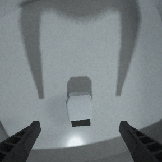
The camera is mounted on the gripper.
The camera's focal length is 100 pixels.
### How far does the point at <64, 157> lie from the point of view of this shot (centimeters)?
12.3

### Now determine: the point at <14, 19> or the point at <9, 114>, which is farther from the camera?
point at <9, 114>

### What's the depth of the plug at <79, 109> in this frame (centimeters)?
9.1

